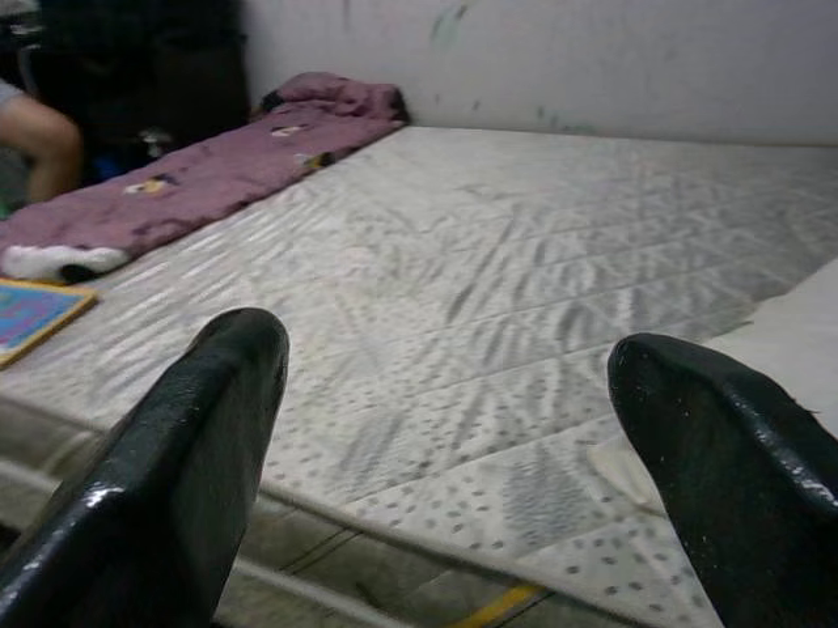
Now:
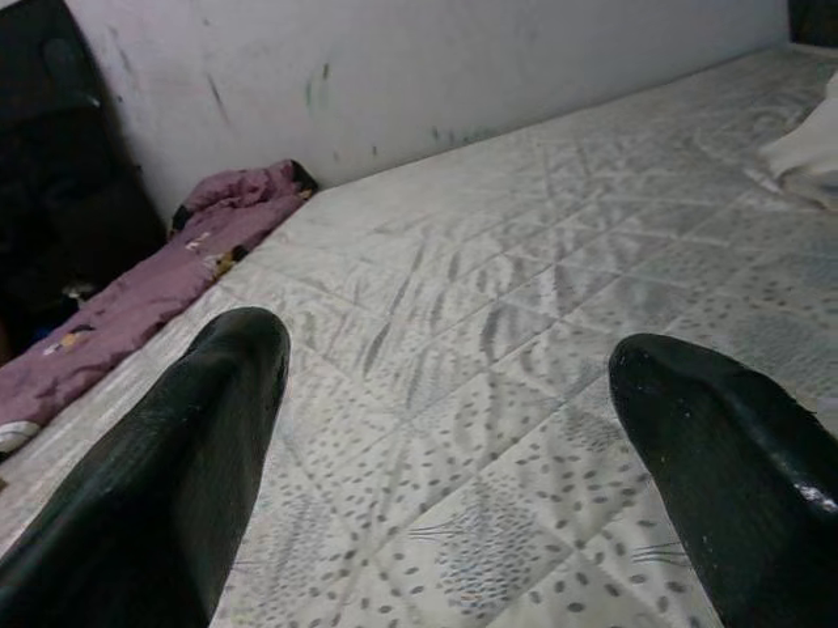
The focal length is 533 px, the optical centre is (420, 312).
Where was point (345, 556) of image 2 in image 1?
[420, 464]
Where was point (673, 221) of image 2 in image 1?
[749, 286]
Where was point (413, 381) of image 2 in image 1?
[491, 343]
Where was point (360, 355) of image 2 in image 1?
[444, 303]
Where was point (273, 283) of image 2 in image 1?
[359, 202]
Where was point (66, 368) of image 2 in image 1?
[155, 214]
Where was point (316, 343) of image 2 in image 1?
[401, 276]
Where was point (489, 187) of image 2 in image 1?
[581, 187]
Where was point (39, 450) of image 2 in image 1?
[130, 281]
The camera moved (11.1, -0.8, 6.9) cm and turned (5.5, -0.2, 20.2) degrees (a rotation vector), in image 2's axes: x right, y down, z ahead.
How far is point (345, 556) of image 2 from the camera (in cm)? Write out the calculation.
Same point in image 1: (420, 464)
Lens distortion: small
Corrected for the turn = (420, 464) rotated by (-5.5, 0.2, -20.2) degrees = (485, 510)
Disparity in x = 485 - 345 = 140 px
Pixels from centre = 485 - 420 = 65 px
Depth = (focal length * move right - pixels from centre * move ahead) / disparity = (533 * 11.1 - 65 * 6.9) / 140 = (5916.3 - 448.5) / 140 = 5467.8 / 140 = 39.1 cm
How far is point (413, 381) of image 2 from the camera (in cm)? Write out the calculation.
Same point in image 1: (491, 343)
Lens distortion: small
Corrected for the turn = (491, 343) rotated by (-5.5, 0.2, -20.2) degrees = (509, 367)
Disparity in x = 509 - 413 = 96 px
Pixels from centre = 509 - 420 = 89 px
Depth = (focal length * move right - pixels from centre * move ahead) / disparity = (533 * 11.1 - 89 * 6.9) / 96 = (5916.3 - 614.1) / 96 = 5302.2 / 96 = 55.2 cm
